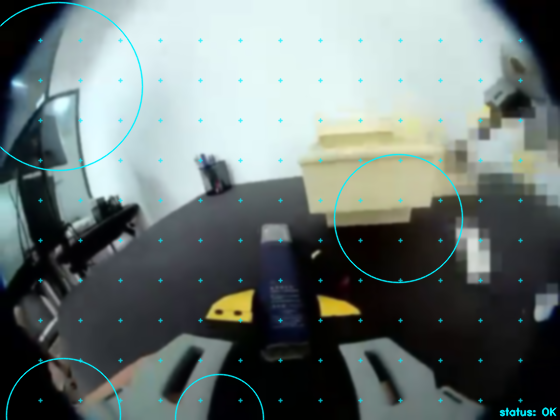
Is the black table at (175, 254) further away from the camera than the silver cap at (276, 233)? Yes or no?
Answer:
yes
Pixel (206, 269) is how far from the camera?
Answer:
about 21.4cm
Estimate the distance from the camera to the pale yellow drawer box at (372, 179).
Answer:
about 14.9cm
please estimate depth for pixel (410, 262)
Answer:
about 15.4cm
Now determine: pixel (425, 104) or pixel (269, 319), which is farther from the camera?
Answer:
pixel (425, 104)
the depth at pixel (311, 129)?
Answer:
about 50.5cm
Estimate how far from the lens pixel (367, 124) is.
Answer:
about 25.9cm
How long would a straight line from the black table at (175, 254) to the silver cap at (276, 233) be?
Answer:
about 20.3cm
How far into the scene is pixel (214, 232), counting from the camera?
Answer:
about 31.4cm
